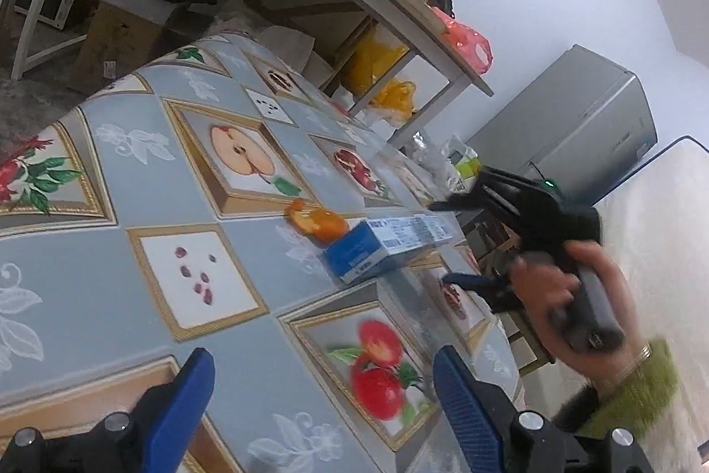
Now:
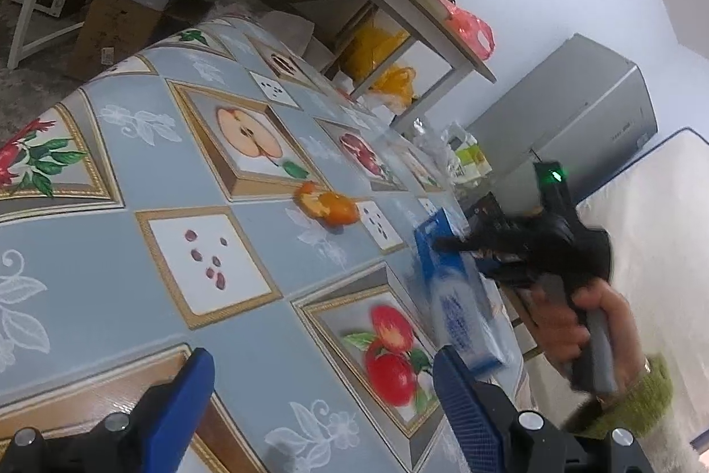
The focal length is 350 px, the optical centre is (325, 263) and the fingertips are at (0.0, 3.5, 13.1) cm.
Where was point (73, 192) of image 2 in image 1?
[69, 209]
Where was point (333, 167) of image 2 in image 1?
[325, 184]
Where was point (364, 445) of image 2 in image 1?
[348, 458]
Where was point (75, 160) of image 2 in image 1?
[71, 179]
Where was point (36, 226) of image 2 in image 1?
[33, 241]
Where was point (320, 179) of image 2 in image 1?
[312, 195]
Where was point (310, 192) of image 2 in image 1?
[300, 209]
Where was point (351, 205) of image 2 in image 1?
[342, 222]
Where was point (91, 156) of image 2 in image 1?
[86, 174]
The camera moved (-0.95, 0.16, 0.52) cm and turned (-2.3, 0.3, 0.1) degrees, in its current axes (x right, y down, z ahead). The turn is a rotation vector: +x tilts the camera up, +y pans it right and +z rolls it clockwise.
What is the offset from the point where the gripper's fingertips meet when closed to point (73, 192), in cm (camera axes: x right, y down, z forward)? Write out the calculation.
Match in image 1: (69, 209)
Lens distortion: too large to triangulate
Depth by eye: about 13.6 cm
Right of the camera: about -12.3 cm
Down from the camera: about -3.5 cm
From the fingertips = (right, down, depth) - fingertips = (-12.3, -3.5, 13.6) - (0.0, 3.5, 13.1) = (-12.3, -7.0, 0.5) cm
If I closed now, would that point be between the fingertips? no
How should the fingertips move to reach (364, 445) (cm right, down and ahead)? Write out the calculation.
Match in image 1: (348, 458)
Lens distortion: too large to triangulate
Depth by eye: about 17.6 cm
Right of the camera: about 2.2 cm
Down from the camera: about 10.2 cm
From the fingertips = (right, down, depth) - fingertips = (2.2, 10.2, 17.6) - (0.0, 3.5, 13.1) = (2.2, 6.7, 4.5) cm
If I closed now, would that point be between the fingertips? no
